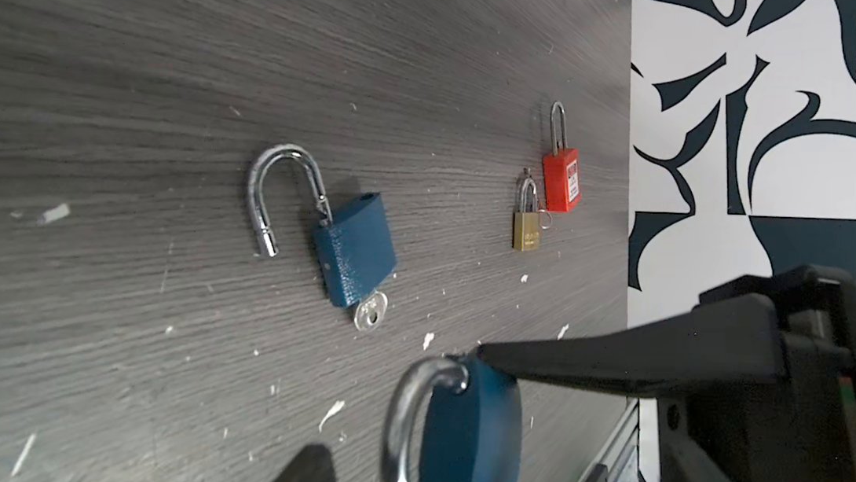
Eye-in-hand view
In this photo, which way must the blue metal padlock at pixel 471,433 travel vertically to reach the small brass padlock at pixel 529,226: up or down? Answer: up
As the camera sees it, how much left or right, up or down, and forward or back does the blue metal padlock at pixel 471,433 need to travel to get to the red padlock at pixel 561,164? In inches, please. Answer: right 2.5 inches, up 2.6 inches, forward 12.8 inches
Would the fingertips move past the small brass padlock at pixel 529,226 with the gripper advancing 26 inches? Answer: yes
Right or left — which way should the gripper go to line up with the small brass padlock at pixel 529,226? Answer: right
